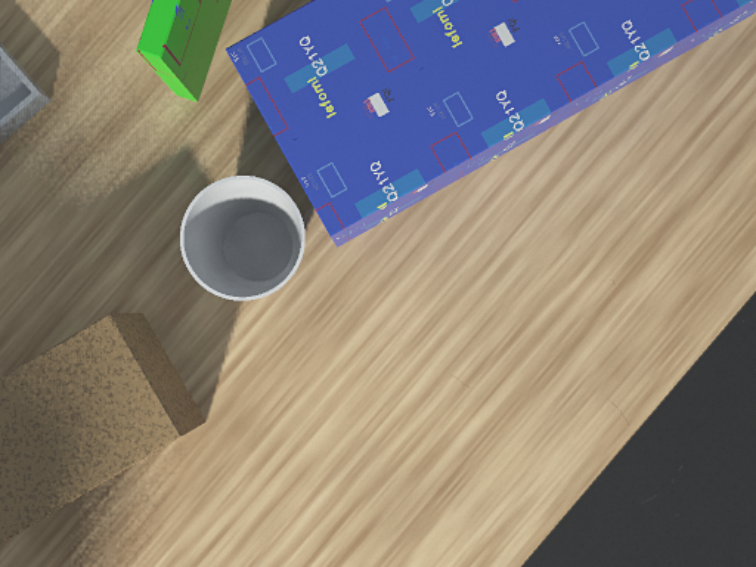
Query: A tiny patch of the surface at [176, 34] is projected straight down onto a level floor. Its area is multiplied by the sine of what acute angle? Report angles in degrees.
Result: 1 degree
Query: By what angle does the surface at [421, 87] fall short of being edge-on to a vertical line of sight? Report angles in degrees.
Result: 90 degrees
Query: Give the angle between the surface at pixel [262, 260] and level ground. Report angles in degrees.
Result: 0 degrees
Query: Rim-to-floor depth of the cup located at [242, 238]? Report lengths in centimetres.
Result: 6 centimetres
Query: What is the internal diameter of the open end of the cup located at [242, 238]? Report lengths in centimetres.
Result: 5 centimetres
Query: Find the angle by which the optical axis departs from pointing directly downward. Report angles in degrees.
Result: 2 degrees
